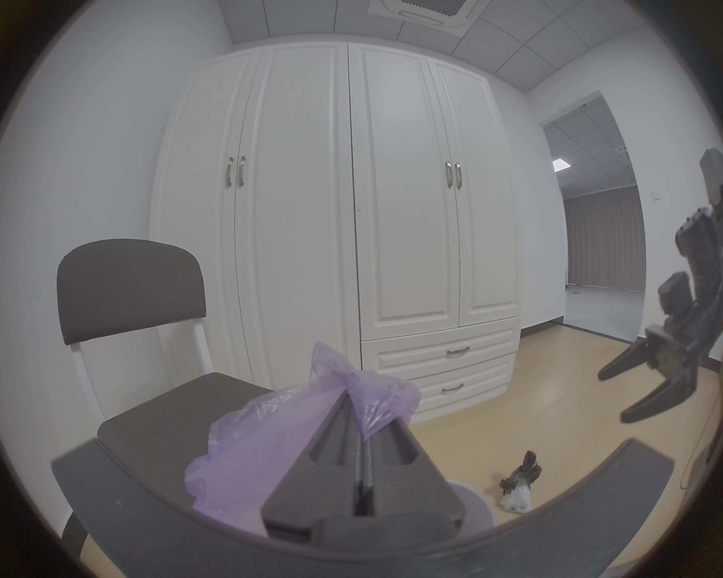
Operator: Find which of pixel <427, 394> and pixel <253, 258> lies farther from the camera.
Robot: Pixel <427, 394>
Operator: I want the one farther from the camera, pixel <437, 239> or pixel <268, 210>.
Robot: Pixel <437, 239>
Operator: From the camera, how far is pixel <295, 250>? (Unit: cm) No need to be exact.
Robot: 60 cm
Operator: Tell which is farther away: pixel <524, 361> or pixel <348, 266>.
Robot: Pixel <524, 361>
